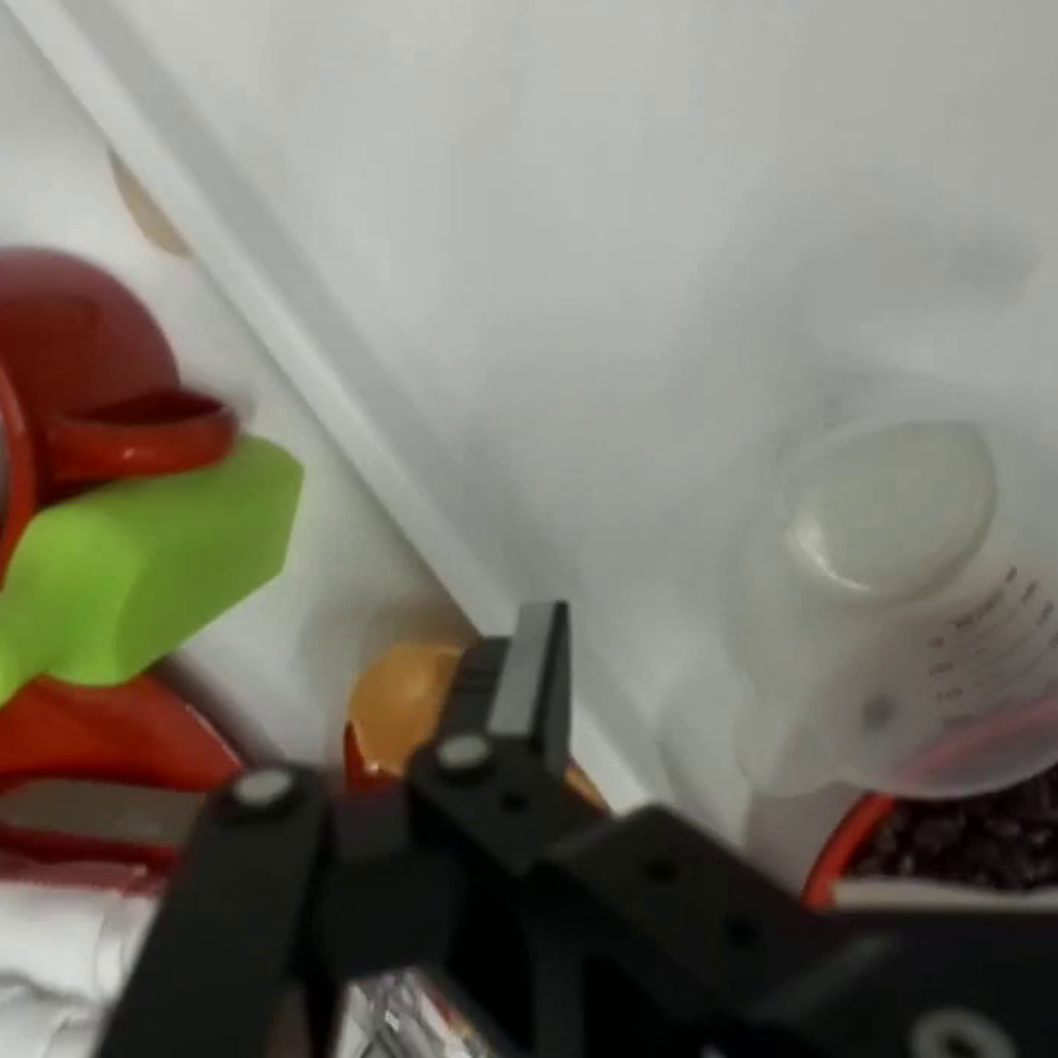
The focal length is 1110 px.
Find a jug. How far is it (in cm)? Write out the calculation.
Location: (1046, 636)
Edge pixels: (941, 419), (941, 798)
Size in pixels = 798 - 419 = 379 px
True size ~ 9.8 cm
Depth = focal length * true size / size in pixels = 1110 * 9.8 / 379 = 28.7 cm
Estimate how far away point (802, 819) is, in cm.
32.2
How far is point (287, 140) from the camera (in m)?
0.293
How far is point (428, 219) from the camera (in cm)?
29.5
